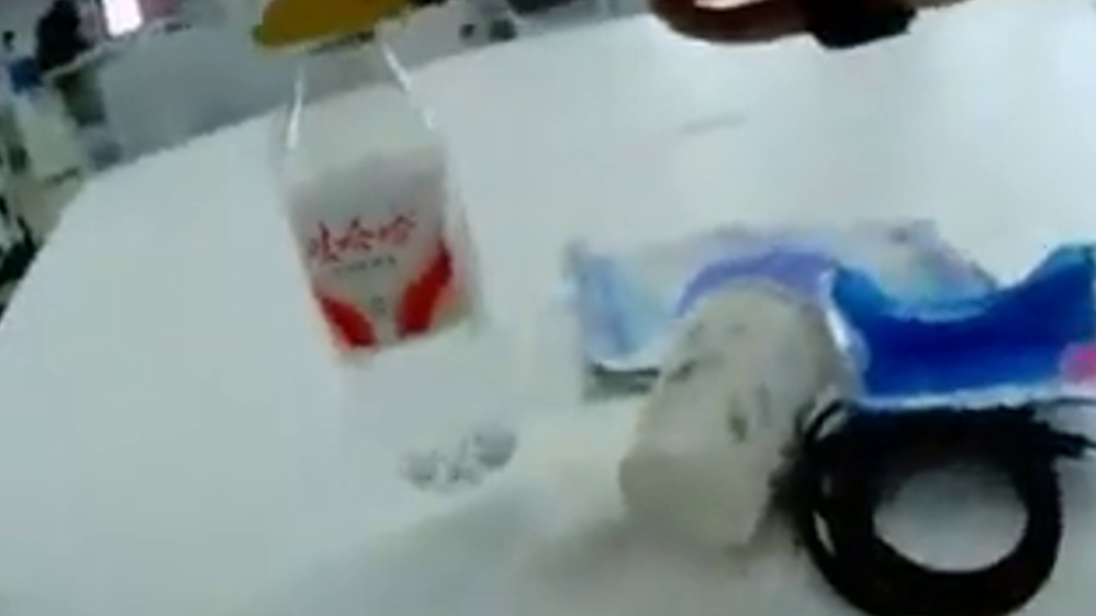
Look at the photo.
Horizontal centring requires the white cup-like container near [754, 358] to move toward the left.
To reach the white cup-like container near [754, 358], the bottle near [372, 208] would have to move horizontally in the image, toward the right.
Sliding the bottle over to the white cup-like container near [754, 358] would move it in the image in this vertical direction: down.
